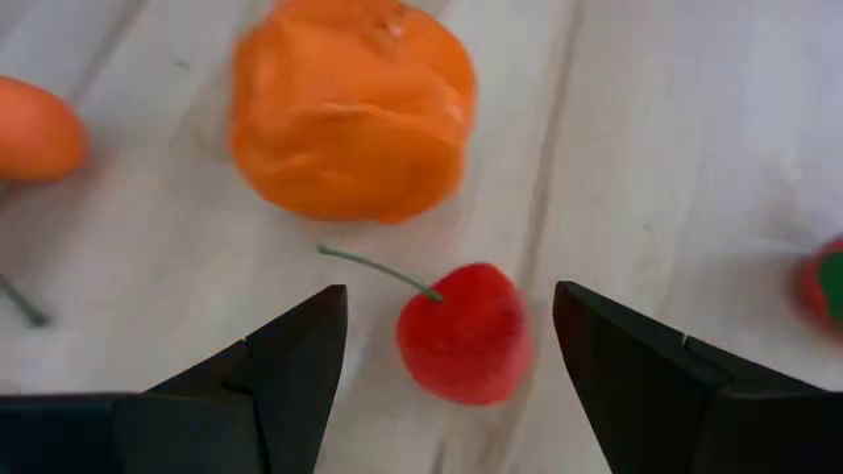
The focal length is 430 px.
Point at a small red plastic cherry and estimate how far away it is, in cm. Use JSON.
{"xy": [464, 333], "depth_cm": 11.2}
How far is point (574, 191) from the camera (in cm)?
16.2
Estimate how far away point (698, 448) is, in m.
0.061
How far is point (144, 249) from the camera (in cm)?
15.2
